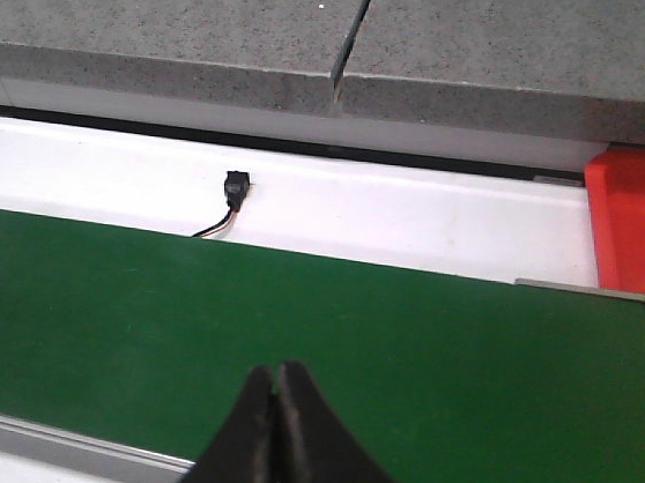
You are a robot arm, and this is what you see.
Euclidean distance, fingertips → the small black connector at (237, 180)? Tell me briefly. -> Around 402 millimeters to the small black connector at (237, 180).
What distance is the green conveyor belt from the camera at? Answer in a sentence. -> I'd say 304 millimeters.
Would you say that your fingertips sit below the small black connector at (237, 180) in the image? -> Yes.
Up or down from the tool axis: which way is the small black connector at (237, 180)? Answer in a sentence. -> In the gripper's own frame, pointing straight at the small black connector at (237, 180) requires the gripper to move down.
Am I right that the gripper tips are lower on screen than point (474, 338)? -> Yes.
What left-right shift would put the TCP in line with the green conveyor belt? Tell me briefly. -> Best guess: 114 millimeters to the right.
